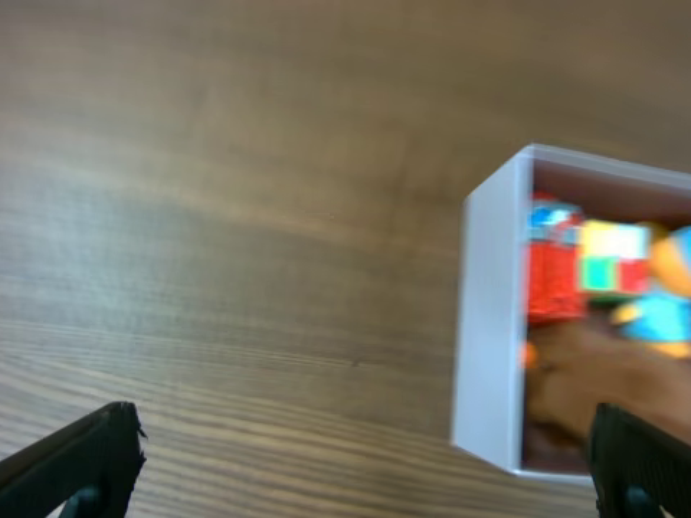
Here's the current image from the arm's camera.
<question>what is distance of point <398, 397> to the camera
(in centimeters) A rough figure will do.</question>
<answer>Approx. 33 centimeters</answer>
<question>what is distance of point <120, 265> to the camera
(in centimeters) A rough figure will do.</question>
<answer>Approx. 33 centimeters</answer>
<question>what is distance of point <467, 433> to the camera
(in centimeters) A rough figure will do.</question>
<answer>Approx. 31 centimeters</answer>
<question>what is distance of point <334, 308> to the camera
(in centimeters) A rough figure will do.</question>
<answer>Approx. 34 centimeters</answer>
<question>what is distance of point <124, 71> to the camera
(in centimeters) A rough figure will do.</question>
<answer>Approx. 35 centimeters</answer>
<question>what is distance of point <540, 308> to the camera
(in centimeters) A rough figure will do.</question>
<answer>Approx. 29 centimeters</answer>
